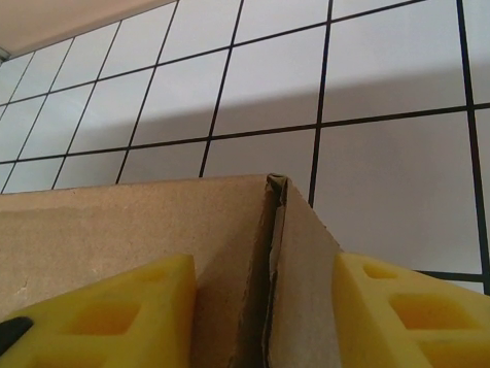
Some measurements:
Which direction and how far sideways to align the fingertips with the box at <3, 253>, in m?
About 0.089 m to the left.
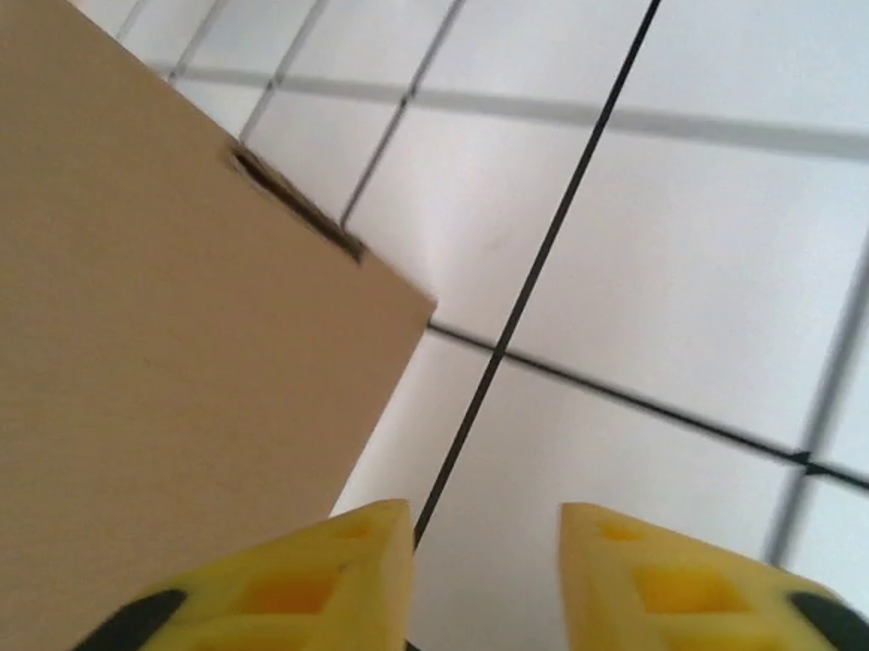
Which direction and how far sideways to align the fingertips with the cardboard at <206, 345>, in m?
About 0.070 m to the left.
